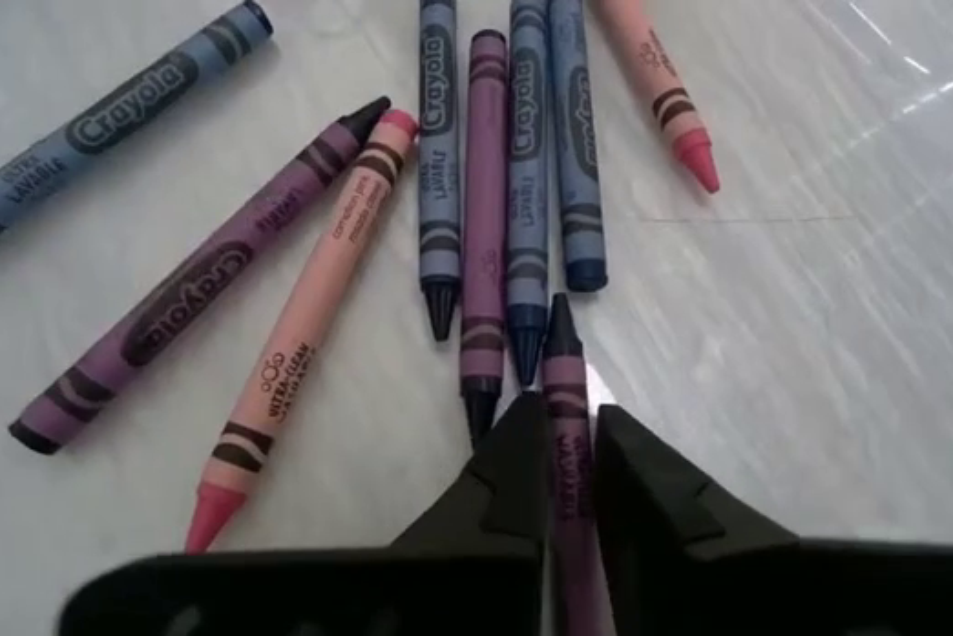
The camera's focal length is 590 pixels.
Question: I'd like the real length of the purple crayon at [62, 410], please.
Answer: I'd put the purple crayon at [62, 410] at 9.4 centimeters.

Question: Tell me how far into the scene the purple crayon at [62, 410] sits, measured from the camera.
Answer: Close to 10.3 centimeters.

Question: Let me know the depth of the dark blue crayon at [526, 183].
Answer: Depth: 12.1 centimeters.

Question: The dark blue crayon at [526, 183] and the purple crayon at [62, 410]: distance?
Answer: Just about 9.5 centimeters.

